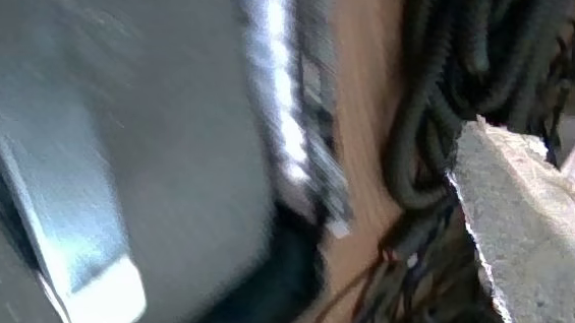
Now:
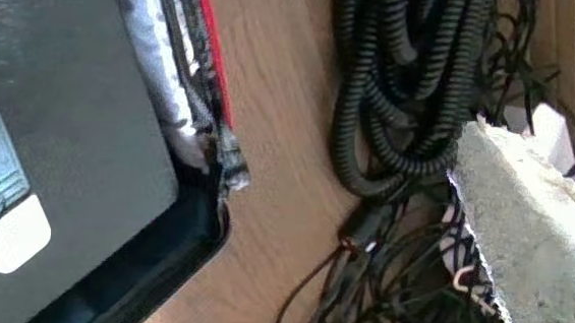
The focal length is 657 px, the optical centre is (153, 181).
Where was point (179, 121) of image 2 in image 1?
[285, 159]
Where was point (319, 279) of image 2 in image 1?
[355, 292]
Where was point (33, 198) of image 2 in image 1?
[125, 259]
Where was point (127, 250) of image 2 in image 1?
[213, 305]
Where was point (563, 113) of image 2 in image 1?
out of view
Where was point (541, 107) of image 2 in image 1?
out of view
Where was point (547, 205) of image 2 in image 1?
on the gripper
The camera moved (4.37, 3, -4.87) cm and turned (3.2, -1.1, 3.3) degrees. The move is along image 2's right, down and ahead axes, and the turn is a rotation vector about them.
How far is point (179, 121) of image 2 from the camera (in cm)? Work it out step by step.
In image 1: (285, 159)
Lens distortion: small
Without the rotation = (285, 159) rotated by (-3.2, 1.1, -3.3) degrees = (298, 188)
Disparity in x = 298 - 179 = 119 px
Pixels from centre = 298 - 153 = 145 px
Depth = (focal length × move right - pixels from centre × move ahead) / disparity = (657 × 4.37 - 145 × (-4.87)) / 119 = (2871.09 - (-706.15)) / 119 = 3577.24 / 119 = 30.1 cm
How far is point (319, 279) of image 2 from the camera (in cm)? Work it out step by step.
In image 1: (355, 292)
Lens distortion: small
Without the rotation = (355, 292) rotated by (-3.2, 1.1, -3.3) degrees = (378, 318)
Disparity in x = 378 - 319 = 59 px
Pixels from centre = 378 - 153 = 225 px
Depth = (focal length × move right - pixels from centre × move ahead) / disparity = (657 × 4.37 - 225 × (-4.87)) / 59 = (2871.09 - (-1095.75)) / 59 = 3966.84 / 59 = 67.2 cm
